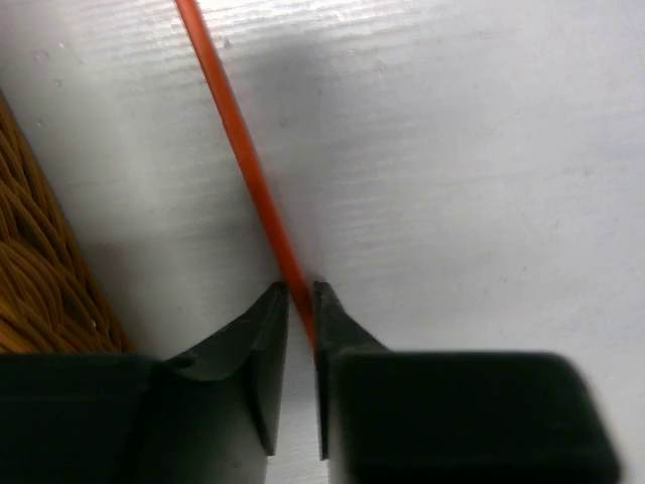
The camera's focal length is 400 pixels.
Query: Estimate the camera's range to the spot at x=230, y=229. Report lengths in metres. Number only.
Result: 0.138
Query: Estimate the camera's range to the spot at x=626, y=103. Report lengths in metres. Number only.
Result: 0.130
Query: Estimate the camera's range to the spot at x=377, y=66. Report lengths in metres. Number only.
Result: 0.119
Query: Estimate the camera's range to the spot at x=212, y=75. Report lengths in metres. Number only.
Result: 0.116
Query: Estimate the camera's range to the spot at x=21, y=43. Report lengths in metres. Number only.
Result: 0.109
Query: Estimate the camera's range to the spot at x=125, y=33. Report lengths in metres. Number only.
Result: 0.110
